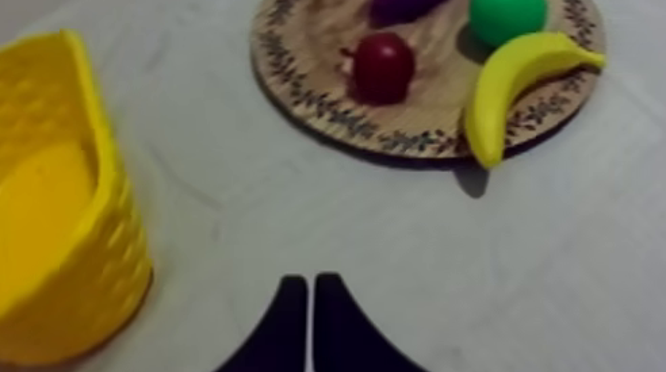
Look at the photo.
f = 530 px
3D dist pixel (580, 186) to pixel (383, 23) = 22.1 cm
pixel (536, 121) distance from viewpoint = 36.0 cm
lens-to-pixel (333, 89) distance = 40.7 cm
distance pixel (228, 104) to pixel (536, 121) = 24.6 cm
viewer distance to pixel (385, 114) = 38.6 cm
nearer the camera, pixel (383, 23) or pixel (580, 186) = Pixel (580, 186)
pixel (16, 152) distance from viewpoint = 40.8 cm
